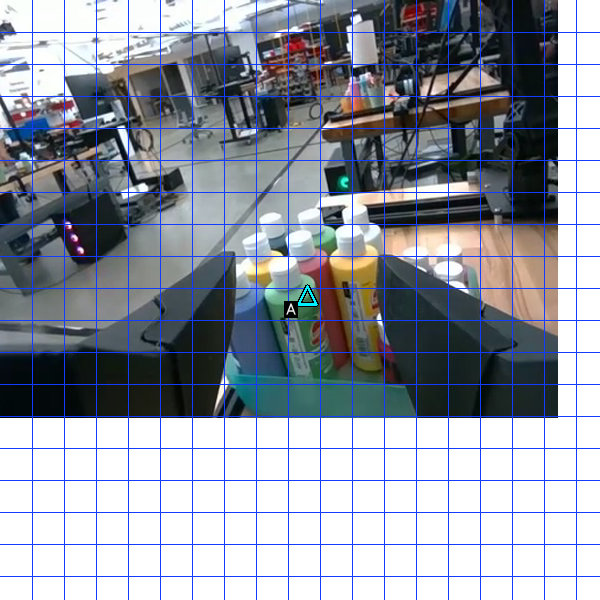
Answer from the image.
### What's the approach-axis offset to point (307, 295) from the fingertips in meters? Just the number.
0.199

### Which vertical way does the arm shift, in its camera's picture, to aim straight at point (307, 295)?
down

